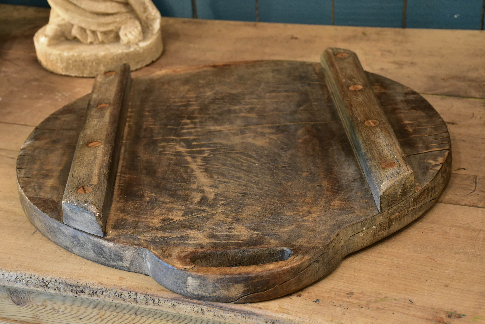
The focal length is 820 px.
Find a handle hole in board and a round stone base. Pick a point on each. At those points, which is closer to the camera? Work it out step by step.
Handle hole in board: at (240, 257), depth: about 77.1 cm
Round stone base: at (94, 55), depth: about 117.2 cm
Comparison: 77.1 < 117.2
Answer: handle hole in board
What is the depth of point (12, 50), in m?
1.294
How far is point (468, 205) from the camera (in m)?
0.865
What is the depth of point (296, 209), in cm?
81.0
